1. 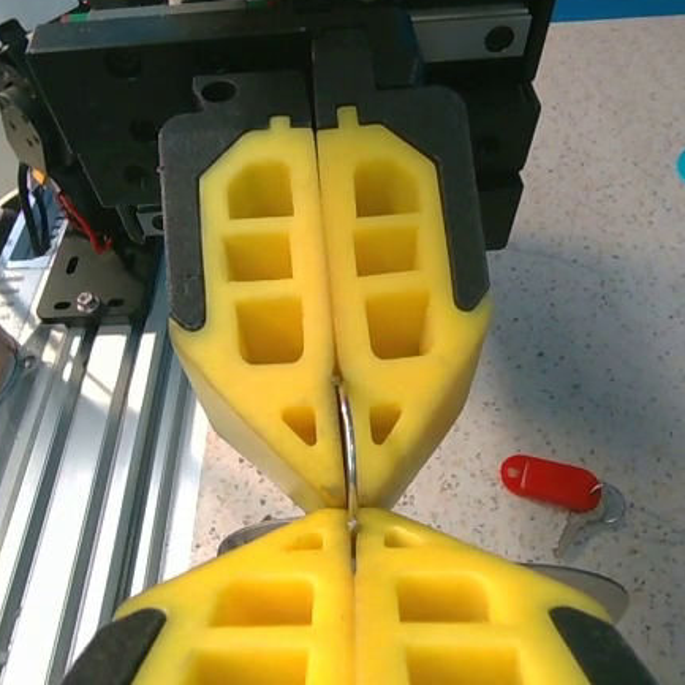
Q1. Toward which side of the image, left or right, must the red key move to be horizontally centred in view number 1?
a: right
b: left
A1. b

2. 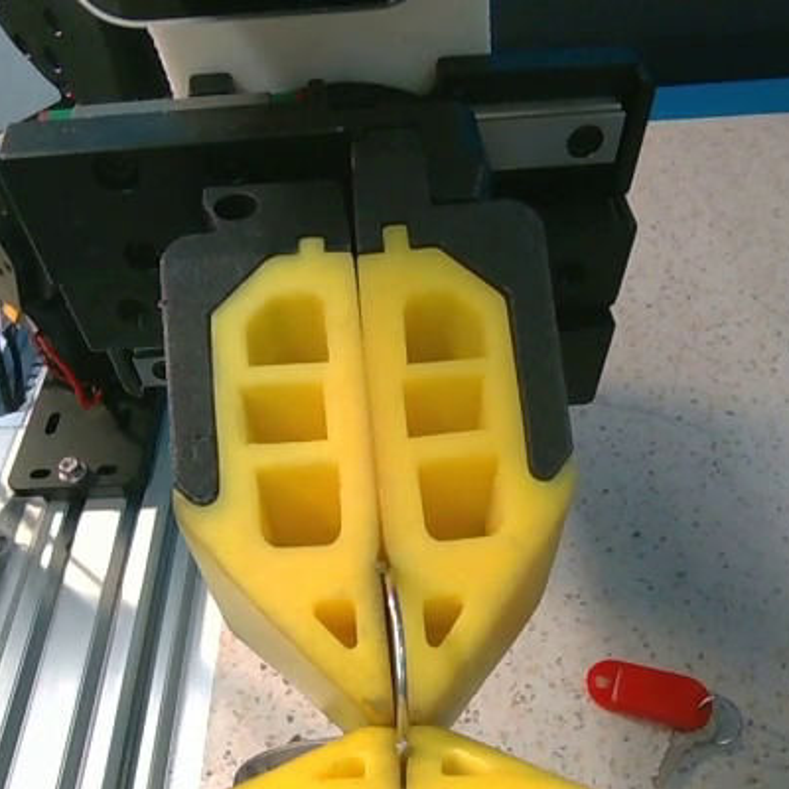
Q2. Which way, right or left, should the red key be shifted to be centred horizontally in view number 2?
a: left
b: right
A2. a

